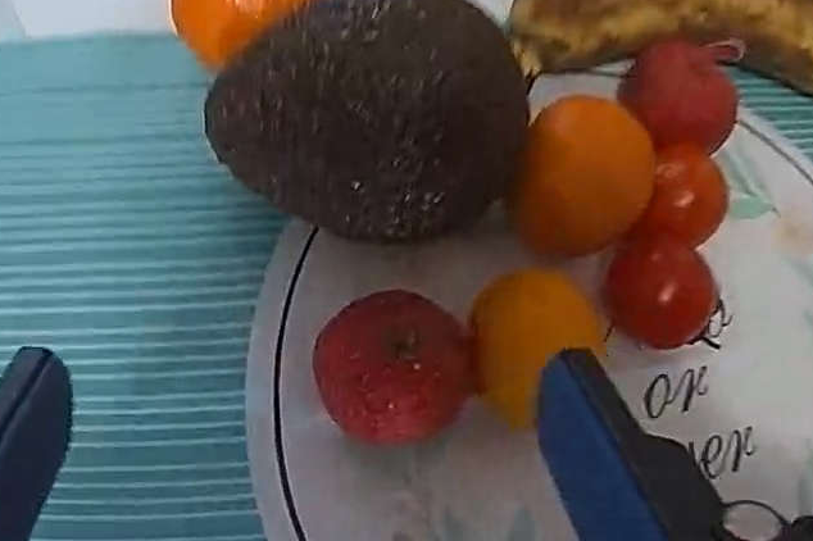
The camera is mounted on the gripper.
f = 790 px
Would the claim that the dark avocado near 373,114 is smaller than the small red fruit near 395,368 be incorrect for the real objects? Answer: yes
Viewed upside down, would the small red fruit near 395,368 look higher in the photo than the dark avocado? Answer: yes
Which one would leave more free room on a small plate if set down on it, the small red fruit near 395,368 or the dark avocado? Answer: the small red fruit
